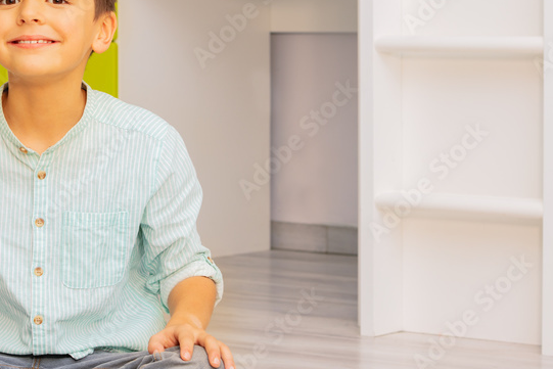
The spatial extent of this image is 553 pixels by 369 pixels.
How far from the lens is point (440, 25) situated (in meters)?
2.18

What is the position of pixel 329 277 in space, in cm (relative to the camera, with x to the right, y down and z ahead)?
(12, 22, 285)

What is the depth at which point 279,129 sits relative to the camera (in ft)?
11.0

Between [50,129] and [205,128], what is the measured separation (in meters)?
1.76

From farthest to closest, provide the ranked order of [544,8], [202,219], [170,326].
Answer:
[202,219] > [544,8] > [170,326]

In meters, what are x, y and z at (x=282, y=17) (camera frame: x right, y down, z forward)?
(0.02, -0.44, 3.24)

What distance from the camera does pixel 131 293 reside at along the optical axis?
4.71ft

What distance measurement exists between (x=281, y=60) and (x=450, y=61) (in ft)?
3.89

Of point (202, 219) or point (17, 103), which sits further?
point (202, 219)

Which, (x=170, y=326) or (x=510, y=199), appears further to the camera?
(x=510, y=199)

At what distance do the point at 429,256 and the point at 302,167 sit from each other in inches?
44.4

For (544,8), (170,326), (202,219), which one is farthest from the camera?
(202,219)

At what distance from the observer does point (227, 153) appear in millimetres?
3182

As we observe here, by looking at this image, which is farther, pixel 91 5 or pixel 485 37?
pixel 485 37

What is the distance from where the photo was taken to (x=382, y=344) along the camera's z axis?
2107 millimetres

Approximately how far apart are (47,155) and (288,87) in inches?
78.8

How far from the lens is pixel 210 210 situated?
3128 mm

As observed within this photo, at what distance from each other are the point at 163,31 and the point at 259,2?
14.6 inches

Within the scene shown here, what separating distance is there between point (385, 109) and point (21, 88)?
956 mm

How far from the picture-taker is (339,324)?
2280mm

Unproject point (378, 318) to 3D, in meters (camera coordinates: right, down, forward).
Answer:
(0.18, 0.24, 2.19)

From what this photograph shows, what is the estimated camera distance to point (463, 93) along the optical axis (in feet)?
7.09

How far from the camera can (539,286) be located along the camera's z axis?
6.94ft
